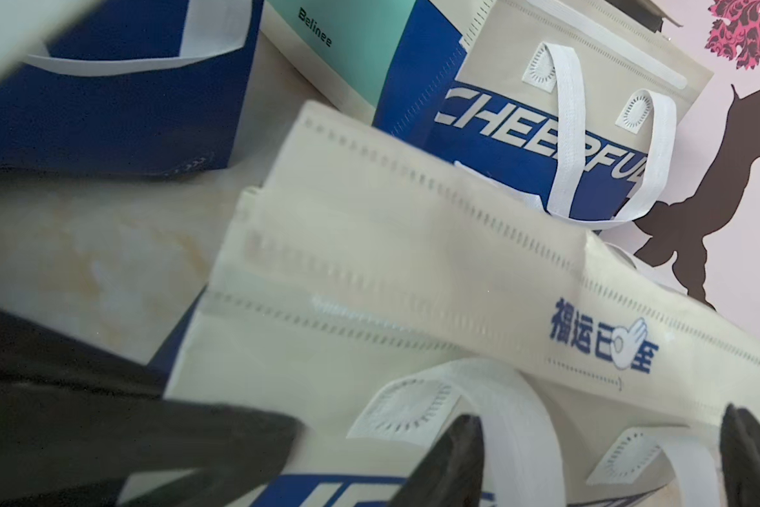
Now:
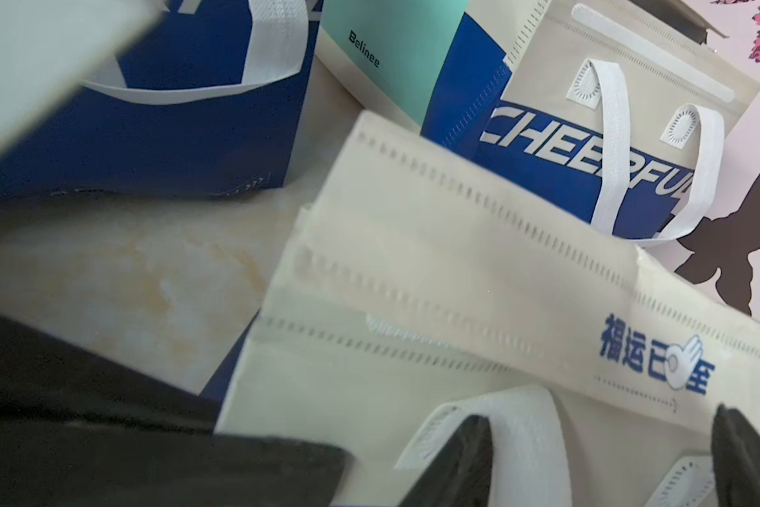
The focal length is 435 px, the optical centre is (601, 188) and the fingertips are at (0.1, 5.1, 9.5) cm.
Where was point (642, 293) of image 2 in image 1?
[589, 278]
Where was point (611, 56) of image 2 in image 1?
[566, 40]
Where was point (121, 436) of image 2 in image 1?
[69, 398]
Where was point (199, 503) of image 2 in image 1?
[150, 463]
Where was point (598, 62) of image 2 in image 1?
[553, 46]
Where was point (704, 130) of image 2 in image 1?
[657, 115]
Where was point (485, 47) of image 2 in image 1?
[441, 28]
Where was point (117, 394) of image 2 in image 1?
[64, 360]
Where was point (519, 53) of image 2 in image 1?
[474, 35]
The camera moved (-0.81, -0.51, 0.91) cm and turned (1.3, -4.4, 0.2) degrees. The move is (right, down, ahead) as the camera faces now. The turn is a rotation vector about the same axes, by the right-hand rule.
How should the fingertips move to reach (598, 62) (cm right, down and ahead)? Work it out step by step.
Match in image 1: (553, 46)
Lens distortion: small
With the camera's turn undone = (553, 46) rotated by (-1.3, 4.4, -0.2) degrees = (586, 58)
Shift in x = 586 − 598 = -12 px
Pixels from centre = 586 − 601 = -15 px
Depth = (focal length × move right − pixels from centre × move ahead) / shift = (435 × (-0.81) − (-15) × 0.91) / (-12) = (-352.35 − (-13.65)) / (-12) = -338.7 / (-12) = 28.2 cm
Right of the camera ≈ -0.2 cm
Down from the camera ≈ -7.6 cm
Offset = (right, down, depth) − fingertips = (-0.2, -7.6, 28.2) − (0.1, 5.1, 9.5) = (-0.3, -12.7, 18.7) cm
Would the fingertips close on that exact spot? no
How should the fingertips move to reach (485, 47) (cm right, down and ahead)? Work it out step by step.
Match in image 1: (441, 28)
Lens distortion: small
With the camera's turn undone = (441, 28) rotated by (-1.3, 4.4, -0.2) degrees = (479, 43)
Shift in x = 479 − 485 = -6 px, too small to triangulate
Depth ≈ 30.1 cm
Right of the camera ≈ -8.0 cm
Down from the camera ≈ -9.1 cm
Offset = (right, down, depth) − fingertips = (-8.0, -9.1, 30.1) − (0.1, 5.1, 9.5) = (-8.1, -14.2, 20.6) cm
Would the fingertips close on that exact spot? no
